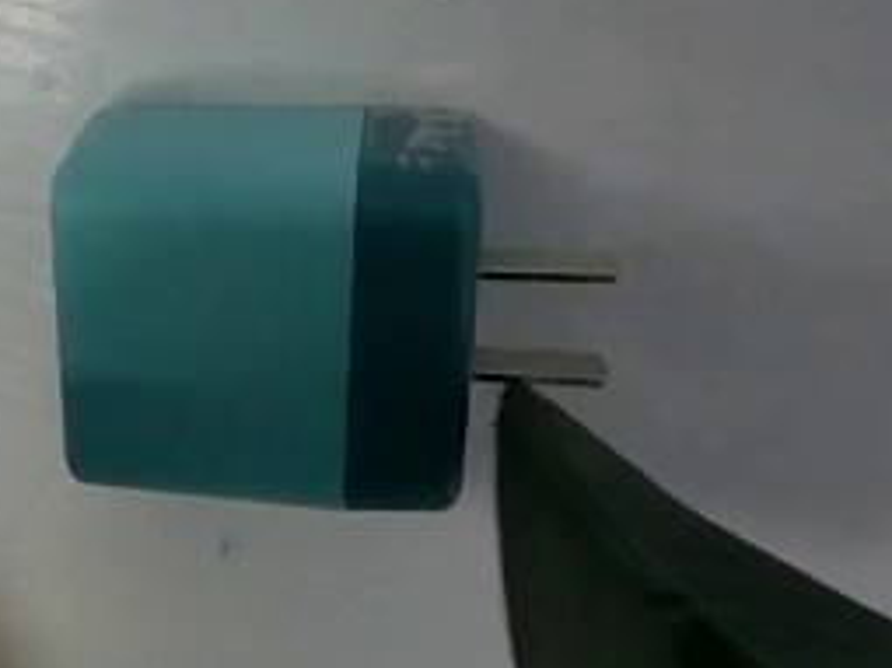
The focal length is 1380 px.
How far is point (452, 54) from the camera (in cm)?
15.6
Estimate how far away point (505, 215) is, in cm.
16.4
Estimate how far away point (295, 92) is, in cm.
16.0
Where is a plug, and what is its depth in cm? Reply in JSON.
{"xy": [271, 267], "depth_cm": 14.1}
